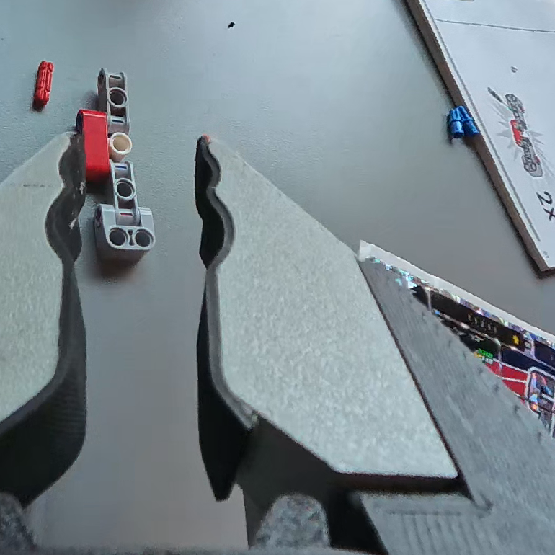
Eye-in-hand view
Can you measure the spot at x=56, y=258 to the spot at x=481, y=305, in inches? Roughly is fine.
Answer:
8 in
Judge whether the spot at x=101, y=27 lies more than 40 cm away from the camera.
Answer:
No
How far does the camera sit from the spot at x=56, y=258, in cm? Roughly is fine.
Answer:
9 cm
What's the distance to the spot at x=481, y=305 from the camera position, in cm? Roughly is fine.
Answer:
26 cm
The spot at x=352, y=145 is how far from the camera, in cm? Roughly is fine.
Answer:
25 cm
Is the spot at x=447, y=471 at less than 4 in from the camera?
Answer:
Yes
